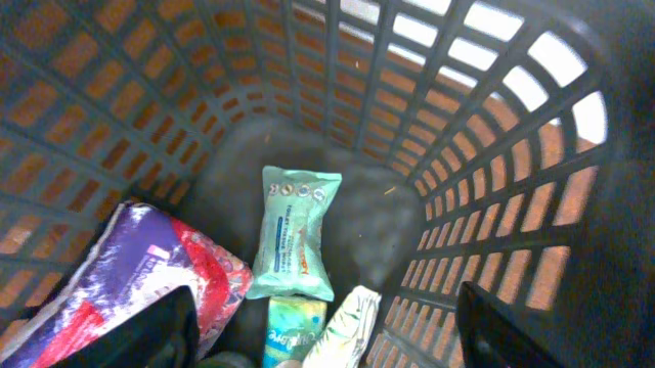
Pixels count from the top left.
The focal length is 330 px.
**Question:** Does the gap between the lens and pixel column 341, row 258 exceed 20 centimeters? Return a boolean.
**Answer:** true

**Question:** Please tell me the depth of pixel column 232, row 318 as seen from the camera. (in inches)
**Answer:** 12.5 inches

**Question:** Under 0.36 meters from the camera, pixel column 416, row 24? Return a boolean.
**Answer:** true

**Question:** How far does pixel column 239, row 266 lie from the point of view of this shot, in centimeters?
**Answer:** 29.2 centimeters

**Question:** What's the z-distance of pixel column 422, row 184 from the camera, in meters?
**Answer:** 0.321 meters

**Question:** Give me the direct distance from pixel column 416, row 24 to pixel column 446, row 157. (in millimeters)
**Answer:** 117 millimeters

